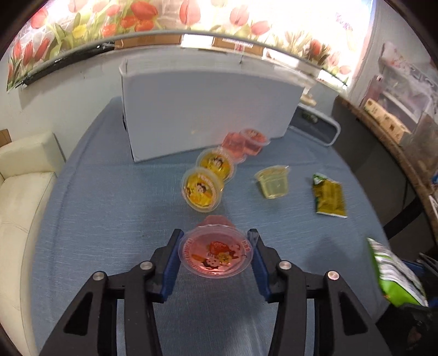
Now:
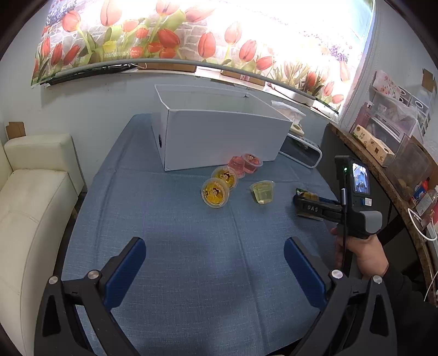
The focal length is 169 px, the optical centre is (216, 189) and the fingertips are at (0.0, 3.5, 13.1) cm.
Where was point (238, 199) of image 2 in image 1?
[237, 194]
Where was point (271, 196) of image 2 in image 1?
[284, 188]
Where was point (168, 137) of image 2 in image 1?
[129, 121]
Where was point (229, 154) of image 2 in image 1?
[223, 131]
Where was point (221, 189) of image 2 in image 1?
[208, 184]
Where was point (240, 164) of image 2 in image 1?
[239, 144]
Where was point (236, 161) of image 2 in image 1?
[232, 140]
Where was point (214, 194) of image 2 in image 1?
[200, 192]
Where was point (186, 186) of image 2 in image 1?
[160, 181]
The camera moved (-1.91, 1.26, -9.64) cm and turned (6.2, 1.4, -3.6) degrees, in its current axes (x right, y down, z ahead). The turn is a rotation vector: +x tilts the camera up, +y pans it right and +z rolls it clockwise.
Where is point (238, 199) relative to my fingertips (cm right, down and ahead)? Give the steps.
In image 1: (237, 194)
Lens distortion: small
Without the rotation = (237, 194) rotated by (-6.2, -1.4, 3.6) degrees = (232, 214)
Disparity in y = 214 - 199 = 15 px
Pixels from centre = 214 - 189 = 25 px
Depth = (focal length * move down - pixels from centre * move ahead) / disparity = (169 * 1.26 - 25 * (-9.64)) / 15 = (212.94 - (-241)) / 15 = 453.94 / 15 = 30.3 cm
Right of the camera = (x - centre x) * depth / focal length = (238 - 216) * 30.3 / 169 = 3.9 cm
Down from the camera = (y - centre y) * depth / focal length = (199 - 189) * 30.3 / 169 = 1.8 cm
From the fingertips = (right, down, depth) - fingertips = (3.9, 1.8, 30.3) - (0.0, 3.5, 13.1) = (3.9, -1.7, 17.2) cm
Is that point where the fingertips would close? no
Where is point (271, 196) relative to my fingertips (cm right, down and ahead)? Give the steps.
In image 1: (284, 188)
Lens distortion: small
Without the rotation = (284, 188) rotated by (-6.2, -1.4, 3.6) degrees = (279, 210)
Disparity in y = 210 - 196 = 14 px
Pixels from centre = 210 - 189 = 21 px
Depth = (focal length * move down - pixels from centre * move ahead) / disparity = (169 * 1.26 - 21 * (-9.64)) / 14 = (212.94 - (-202.44)) / 14 = 415.38 / 14 = 29.7 cm
Right of the camera ~ 10.0 cm
Down from the camera ~ 1.3 cm
From the fingertips = (right, down, depth) - fingertips = (10.0, 1.3, 29.7) - (0.0, 3.5, 13.1) = (10.0, -2.2, 16.6) cm
Is that point where the fingertips would close? no
